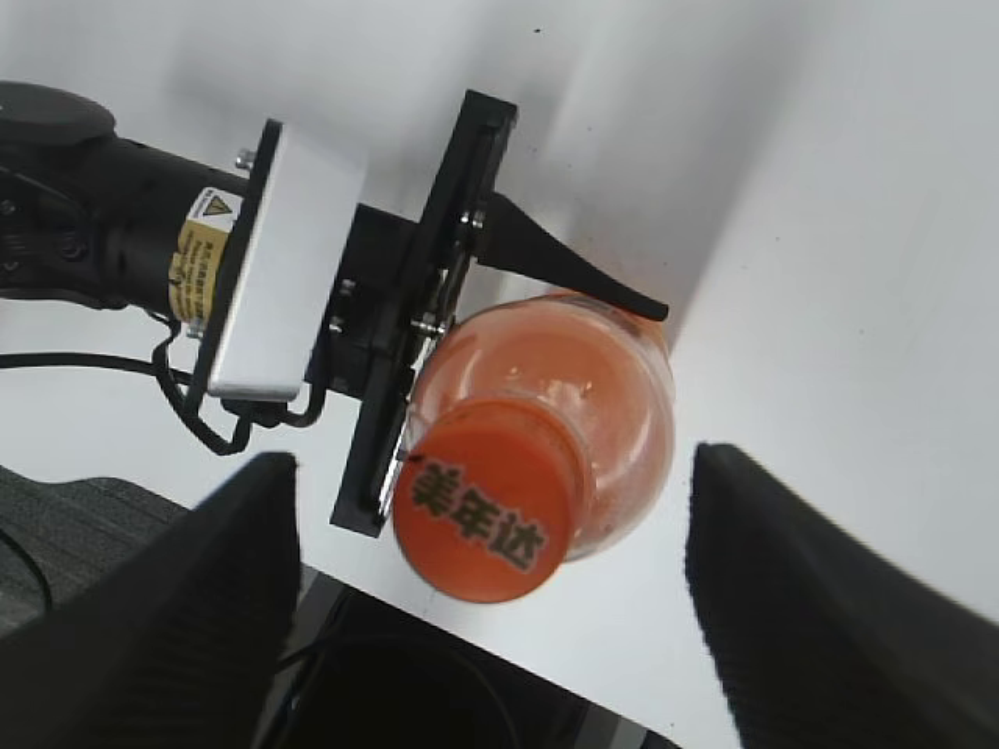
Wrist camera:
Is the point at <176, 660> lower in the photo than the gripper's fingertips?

Yes

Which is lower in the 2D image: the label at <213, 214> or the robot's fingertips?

The robot's fingertips

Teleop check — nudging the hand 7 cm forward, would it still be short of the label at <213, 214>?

Yes

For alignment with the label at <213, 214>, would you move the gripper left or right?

Left

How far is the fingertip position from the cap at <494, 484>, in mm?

~9 mm

